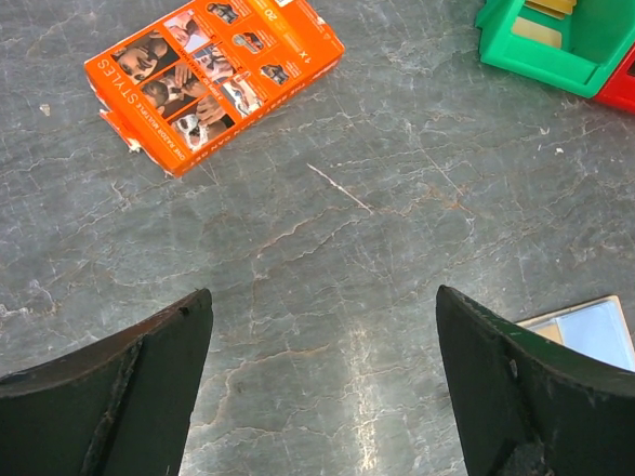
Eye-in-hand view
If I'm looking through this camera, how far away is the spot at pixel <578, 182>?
The spot at pixel <578, 182> sits about 41.1 cm away.

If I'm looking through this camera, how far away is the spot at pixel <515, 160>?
The spot at pixel <515, 160> sits about 40.0 cm away.

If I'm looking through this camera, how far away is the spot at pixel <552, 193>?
The spot at pixel <552, 193> sits about 40.2 cm away.

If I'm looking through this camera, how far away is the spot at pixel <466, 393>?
The spot at pixel <466, 393> sits about 11.7 cm away.

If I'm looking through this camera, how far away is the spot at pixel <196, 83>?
The spot at pixel <196, 83> sits about 32.2 cm away.

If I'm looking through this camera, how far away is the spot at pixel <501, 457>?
The spot at pixel <501, 457> sits about 9.2 cm away.

